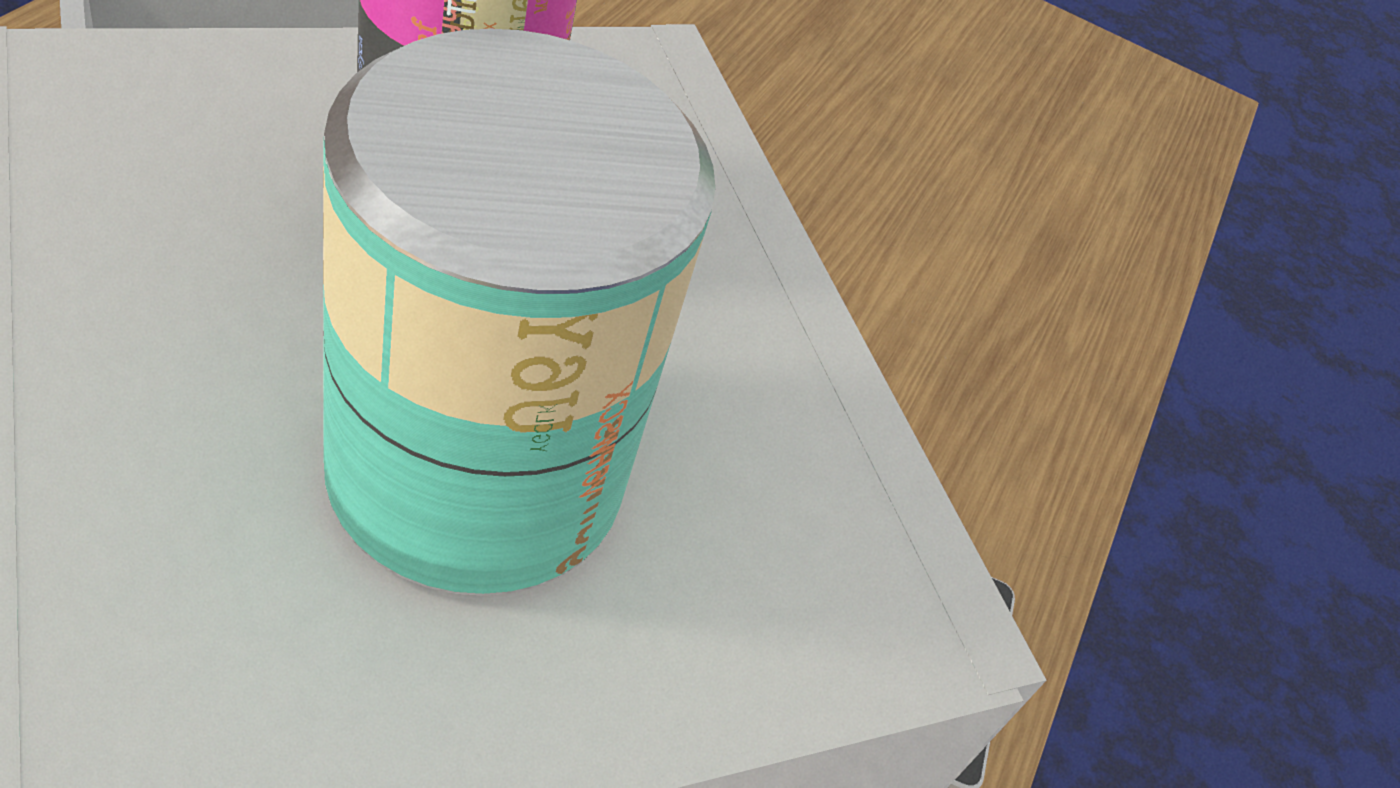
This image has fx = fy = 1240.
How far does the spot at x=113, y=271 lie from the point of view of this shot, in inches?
13.0in.
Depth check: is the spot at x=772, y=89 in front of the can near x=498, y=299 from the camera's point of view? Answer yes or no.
No.
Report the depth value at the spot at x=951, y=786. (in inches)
26.5in.
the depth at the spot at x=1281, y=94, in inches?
122.0in.
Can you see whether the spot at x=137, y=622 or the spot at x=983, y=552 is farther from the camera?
The spot at x=983, y=552.
